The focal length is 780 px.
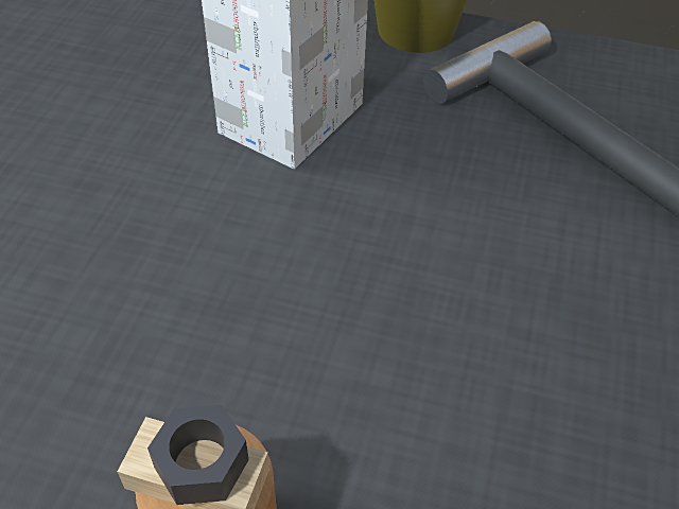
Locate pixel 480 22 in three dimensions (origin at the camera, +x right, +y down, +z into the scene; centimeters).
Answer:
(11.9, -19.6, 65.9)

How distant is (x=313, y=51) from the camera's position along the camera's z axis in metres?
0.486

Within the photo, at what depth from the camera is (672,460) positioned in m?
0.399

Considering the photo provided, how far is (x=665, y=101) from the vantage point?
59.4 cm

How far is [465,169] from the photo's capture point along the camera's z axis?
539 mm

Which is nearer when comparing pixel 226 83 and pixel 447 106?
pixel 226 83

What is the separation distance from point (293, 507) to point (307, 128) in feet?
0.831

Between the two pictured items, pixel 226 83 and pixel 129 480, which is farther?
pixel 226 83

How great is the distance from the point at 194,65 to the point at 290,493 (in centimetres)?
36.1

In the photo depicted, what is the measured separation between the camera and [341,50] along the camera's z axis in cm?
51.6

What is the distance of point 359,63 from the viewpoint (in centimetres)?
54.8

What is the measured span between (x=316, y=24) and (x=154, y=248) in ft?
0.558

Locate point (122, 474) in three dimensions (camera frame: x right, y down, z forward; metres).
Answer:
(-0.085, 0.086, 0.306)

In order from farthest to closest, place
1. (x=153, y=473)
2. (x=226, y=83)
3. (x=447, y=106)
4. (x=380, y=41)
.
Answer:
(x=380, y=41) → (x=447, y=106) → (x=226, y=83) → (x=153, y=473)

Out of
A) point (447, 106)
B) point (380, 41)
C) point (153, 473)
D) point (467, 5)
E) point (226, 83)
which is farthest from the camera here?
point (467, 5)

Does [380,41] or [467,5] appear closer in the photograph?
[380,41]

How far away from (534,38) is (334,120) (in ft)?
0.580

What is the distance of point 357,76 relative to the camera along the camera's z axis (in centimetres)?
55.5

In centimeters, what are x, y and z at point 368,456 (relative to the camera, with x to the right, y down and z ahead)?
(1.5, 10.3, 39.7)

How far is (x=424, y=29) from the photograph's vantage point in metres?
0.607

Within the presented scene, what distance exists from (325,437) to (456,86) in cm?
29.1

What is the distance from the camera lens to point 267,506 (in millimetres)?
315

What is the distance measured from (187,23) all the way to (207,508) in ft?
1.496
